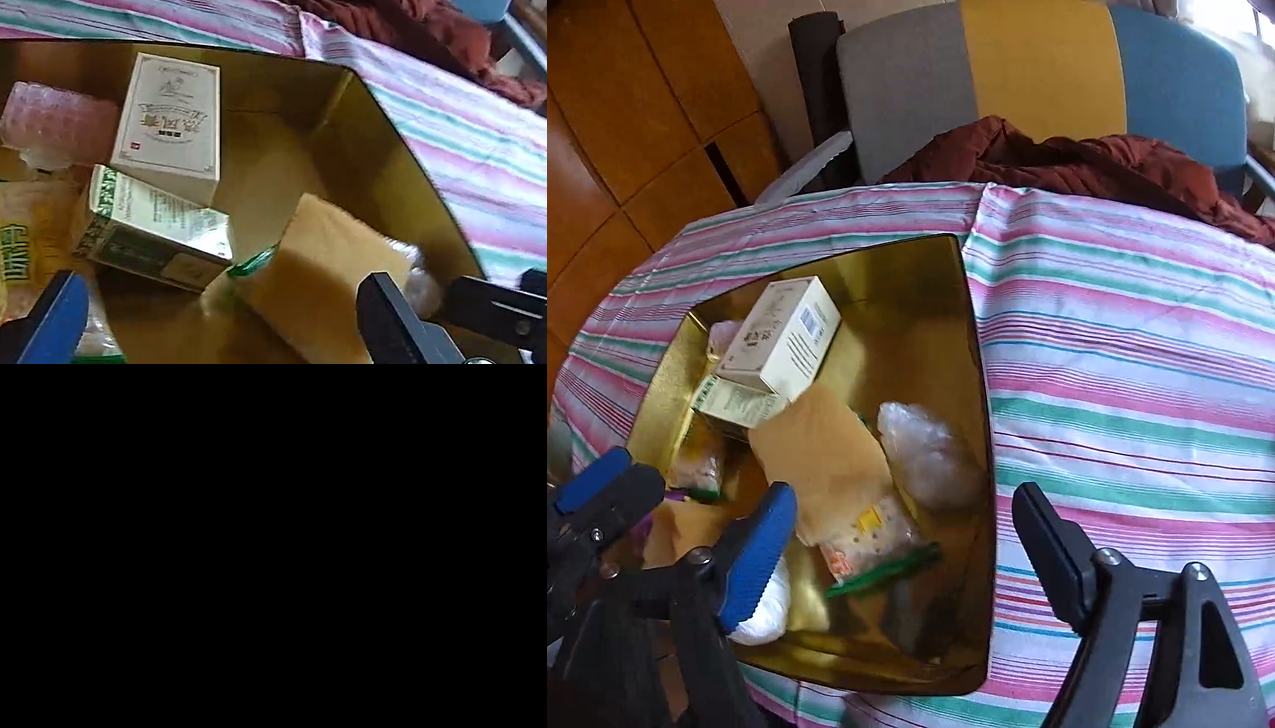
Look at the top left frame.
Width across the white carton at x=169, y=137, please. Tell me briefly. -> Something like 5.3 cm.
Out of the green carton at x=154, y=232 and the white carton at x=169, y=137, which is closer in? Tell me briefly. -> Looks like the green carton.
